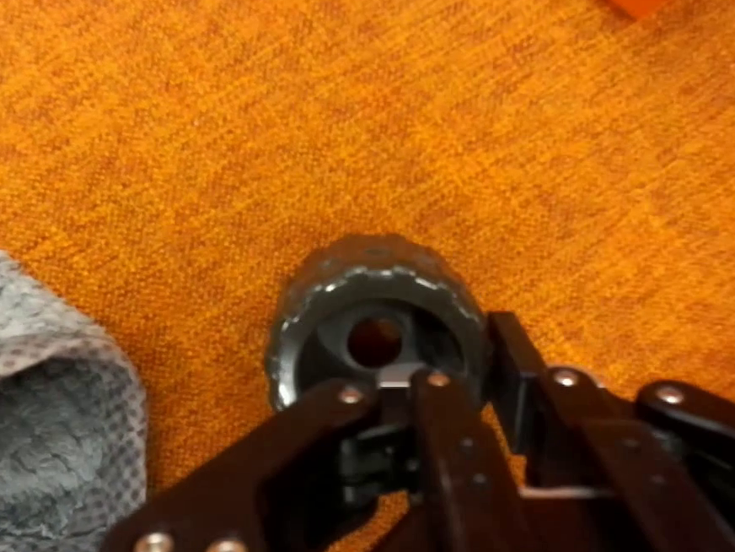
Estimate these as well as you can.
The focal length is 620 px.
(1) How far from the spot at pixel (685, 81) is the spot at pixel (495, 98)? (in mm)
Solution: 60
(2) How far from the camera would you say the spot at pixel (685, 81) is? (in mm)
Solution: 193
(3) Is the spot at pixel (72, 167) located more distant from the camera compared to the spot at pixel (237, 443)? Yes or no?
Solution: yes
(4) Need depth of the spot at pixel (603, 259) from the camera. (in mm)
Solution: 194
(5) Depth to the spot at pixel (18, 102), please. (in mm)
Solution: 177
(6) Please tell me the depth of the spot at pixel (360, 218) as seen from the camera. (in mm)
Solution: 185
